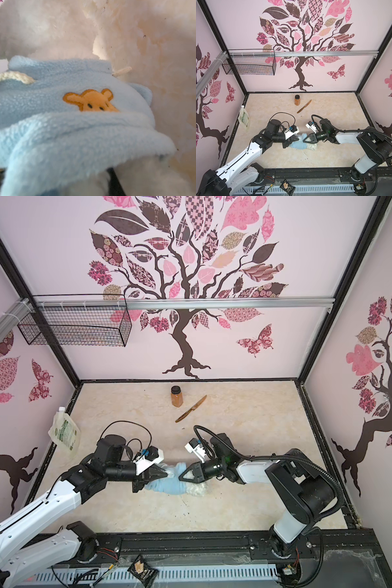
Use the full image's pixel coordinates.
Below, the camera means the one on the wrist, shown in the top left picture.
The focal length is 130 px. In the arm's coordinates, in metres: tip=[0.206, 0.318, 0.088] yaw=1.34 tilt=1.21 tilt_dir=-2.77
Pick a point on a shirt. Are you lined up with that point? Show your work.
Shirt: at (48, 127)
Where the gripper would land if lowered straight down: (86, 159)
Gap right in the picture ≈ 0.026 m (as if seen from straight overhead; perspective puts the point's pixel left of the landing spot)
Gap up in the picture ≈ 0.016 m
Picture right, in the arm's axes = (cos(yaw), sin(yaw)) = (cos(1.34), sin(1.34)) = (0.229, 0.973)
Picture up, in the arm's axes = (-sin(yaw), cos(yaw)) = (-0.973, 0.229)
Move = gap right × picture right + gap up × picture up = 0.026 × (0.229, 0.973) + 0.016 × (-0.973, 0.229) = (-0.010, 0.029) m
Target = tip + move = (0.206, 0.318) + (-0.010, 0.029) = (0.196, 0.347) m
Length of the move = √((-0.010)² + 0.029²) = 0.031 m
Lined up (within 0.02 m)? 0.031 ≥ 0.02, so no
